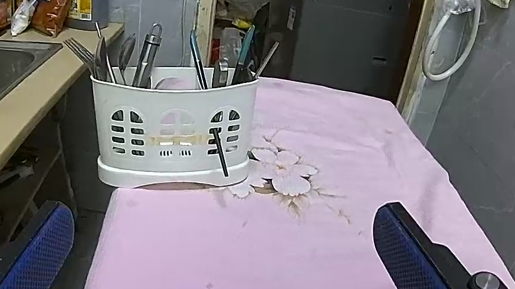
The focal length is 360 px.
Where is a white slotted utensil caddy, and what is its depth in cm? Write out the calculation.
Position in the image: (156, 136)
Edges: (97, 132), (250, 133)
Size in pixels = √((250 − 97)² + (133 − 132)²) = 153 px
Physical size ≈ 17.7 cm
Depth = focal length × physical size ÷ size in pixels = 360 × 17.7 ÷ 153 = 41.6 cm
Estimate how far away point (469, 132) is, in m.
0.931
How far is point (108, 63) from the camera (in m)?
0.392
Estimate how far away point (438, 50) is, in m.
1.028
